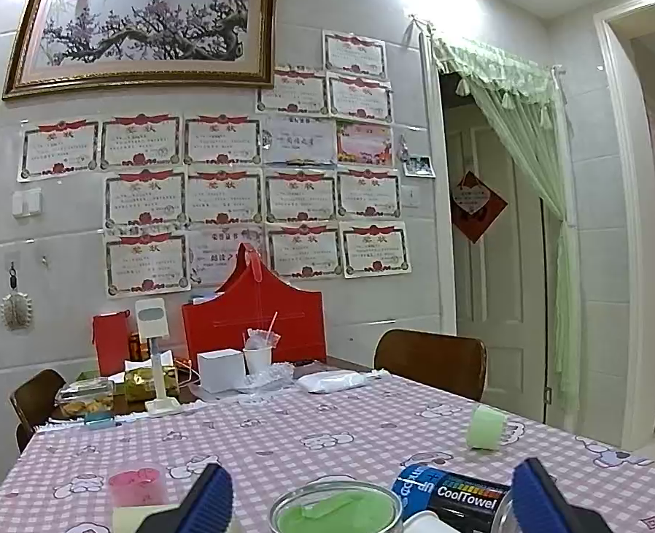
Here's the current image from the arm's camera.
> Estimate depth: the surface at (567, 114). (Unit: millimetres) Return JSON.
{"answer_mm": 2197}
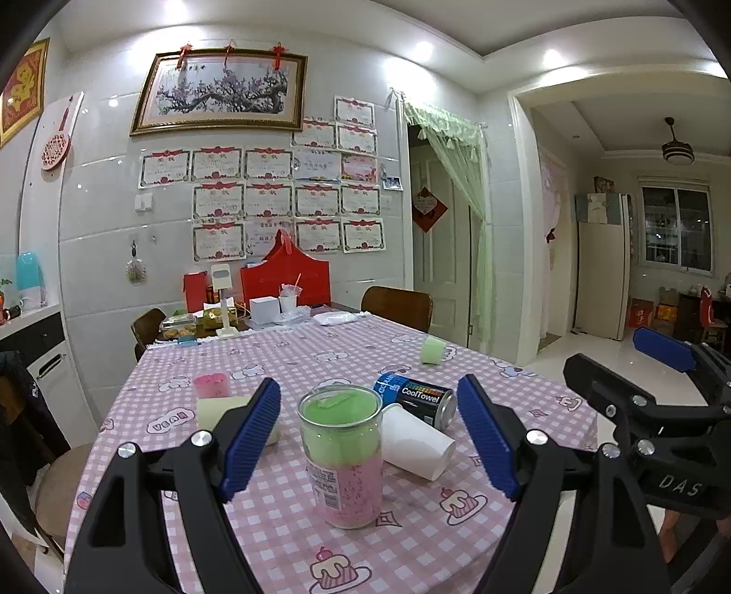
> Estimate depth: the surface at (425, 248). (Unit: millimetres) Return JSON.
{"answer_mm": 2602}
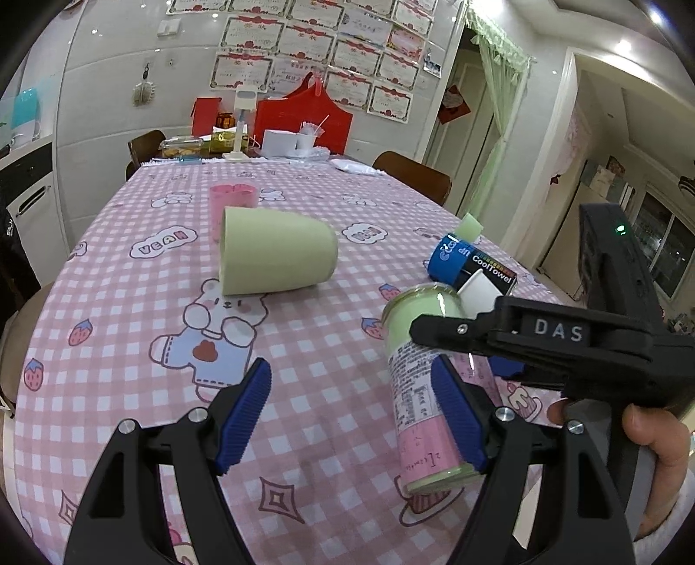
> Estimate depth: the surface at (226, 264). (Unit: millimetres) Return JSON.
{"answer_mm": 187}
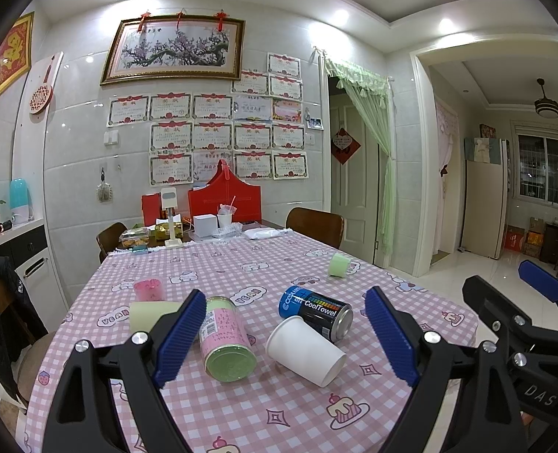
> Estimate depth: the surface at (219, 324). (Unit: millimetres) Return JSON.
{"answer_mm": 274}
